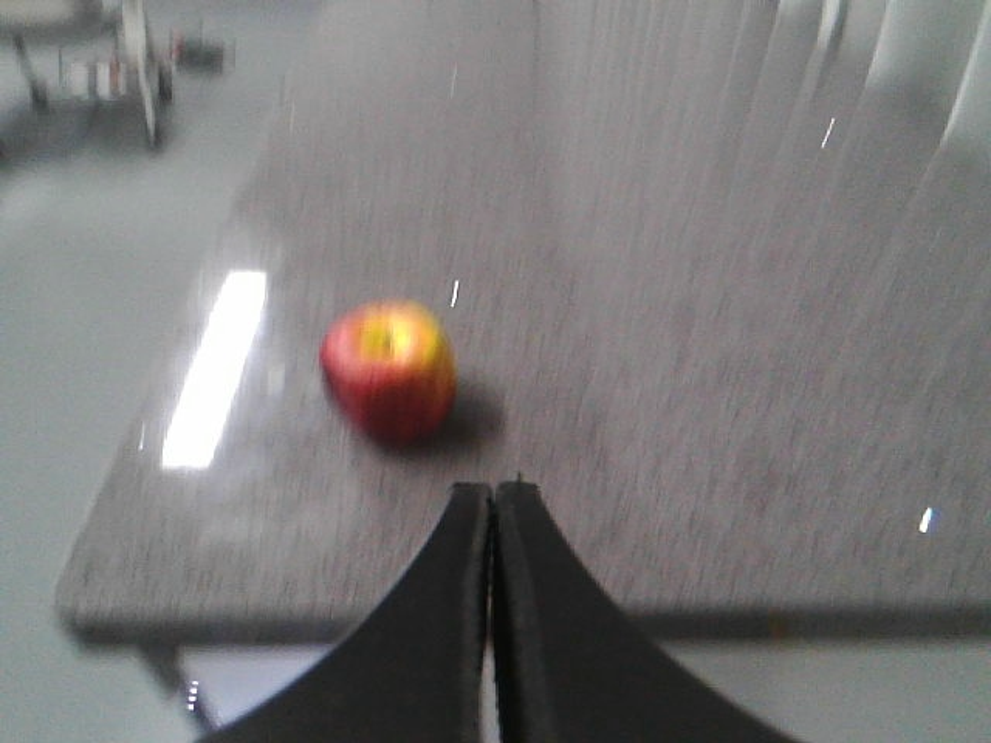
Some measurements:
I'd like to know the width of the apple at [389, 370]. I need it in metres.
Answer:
approx. 0.069 m
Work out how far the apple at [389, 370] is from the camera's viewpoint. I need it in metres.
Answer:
approx. 0.396 m
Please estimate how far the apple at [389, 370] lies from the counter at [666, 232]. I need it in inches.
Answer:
approx. 11.6 in
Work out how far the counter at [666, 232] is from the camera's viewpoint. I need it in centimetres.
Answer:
approx. 59.9 cm
